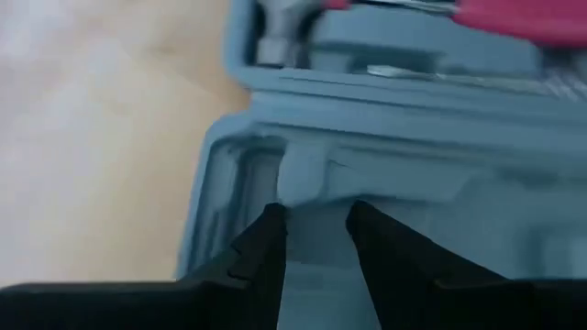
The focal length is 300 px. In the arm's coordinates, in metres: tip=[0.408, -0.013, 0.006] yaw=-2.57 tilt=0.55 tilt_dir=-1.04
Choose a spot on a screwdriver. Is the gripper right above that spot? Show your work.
Screwdriver: pixel (547, 22)
Spot straight below the gripper: (322, 220)
Offset right in the image ≈ 0.088 m
Offset up in the image ≈ 0.076 m
Image right, in the arm's axes = (cos(yaw), sin(yaw)) = (cos(-2.57), sin(-2.57)) = (-0.841, -0.541)
Image up, in the arm's axes = (-sin(yaw), cos(yaw)) = (0.541, -0.841)
Move = offset right * image right + offset up * image up = 0.088 * (-0.841, -0.541) + 0.076 * (0.541, -0.841) = (-0.033, -0.112) m
Goal = tip + move = (0.408, -0.013) + (-0.033, -0.112) = (0.375, -0.125) m
Length of the move = sqrt((-0.033)^2 + (-0.112)^2) = 0.117 m
Lined up (within 0.02 m)? 0.117 >= 0.02, so no
